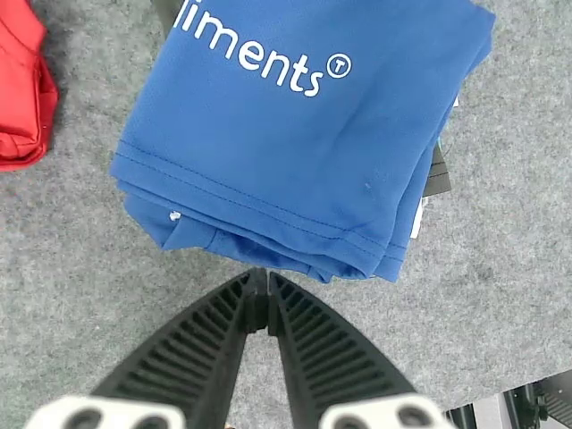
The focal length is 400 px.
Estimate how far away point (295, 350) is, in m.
0.097
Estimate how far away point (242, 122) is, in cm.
20.2
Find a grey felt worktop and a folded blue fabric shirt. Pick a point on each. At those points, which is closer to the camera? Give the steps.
Grey felt worktop: at (527, 231), depth ≈ 32.6 cm
Folded blue fabric shirt: at (303, 152), depth ≈ 20.7 cm
Depths: 20.7 < 32.6
Closer: folded blue fabric shirt
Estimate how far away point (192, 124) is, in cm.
19.7
